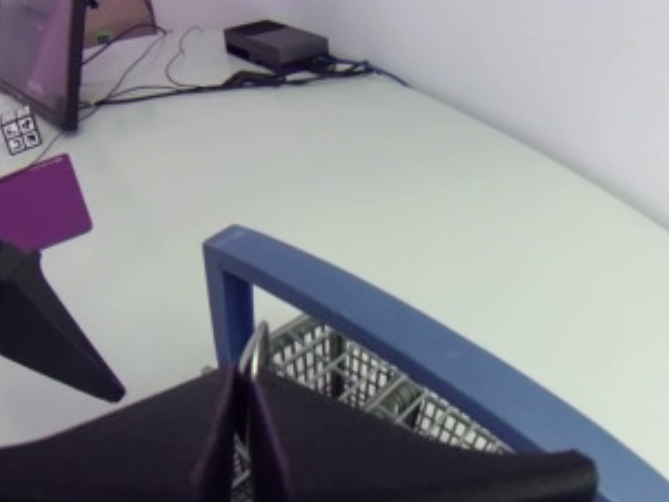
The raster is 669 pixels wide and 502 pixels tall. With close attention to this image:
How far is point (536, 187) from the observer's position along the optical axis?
0.595 meters

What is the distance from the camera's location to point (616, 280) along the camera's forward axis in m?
0.463

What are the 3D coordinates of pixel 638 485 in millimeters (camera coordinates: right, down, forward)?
(77, 56, 98)

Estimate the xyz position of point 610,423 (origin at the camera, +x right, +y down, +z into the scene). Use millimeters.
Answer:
(222, 132, 340)

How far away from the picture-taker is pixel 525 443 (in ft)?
0.360

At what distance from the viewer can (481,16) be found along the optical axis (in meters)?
0.658

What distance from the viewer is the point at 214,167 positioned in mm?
644

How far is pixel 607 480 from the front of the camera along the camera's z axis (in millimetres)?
100

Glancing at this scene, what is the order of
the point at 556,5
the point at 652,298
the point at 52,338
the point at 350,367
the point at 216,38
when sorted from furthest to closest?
the point at 216,38 > the point at 556,5 > the point at 652,298 > the point at 350,367 > the point at 52,338

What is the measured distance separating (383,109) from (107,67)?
0.696 m

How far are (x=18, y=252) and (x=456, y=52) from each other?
699 millimetres

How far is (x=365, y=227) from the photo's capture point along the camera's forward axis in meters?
0.536

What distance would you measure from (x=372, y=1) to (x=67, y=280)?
0.696m

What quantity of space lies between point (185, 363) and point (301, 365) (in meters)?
0.176

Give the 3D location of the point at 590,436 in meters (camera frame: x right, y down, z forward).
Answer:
(0.065, 0.045, 0.108)

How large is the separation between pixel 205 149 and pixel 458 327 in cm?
44.2

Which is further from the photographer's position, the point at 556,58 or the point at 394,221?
the point at 556,58

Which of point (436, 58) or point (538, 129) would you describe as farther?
point (436, 58)

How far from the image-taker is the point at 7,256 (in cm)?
20.2

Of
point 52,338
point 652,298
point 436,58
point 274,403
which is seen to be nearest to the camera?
point 274,403

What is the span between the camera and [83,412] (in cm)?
35.0

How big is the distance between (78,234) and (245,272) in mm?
451
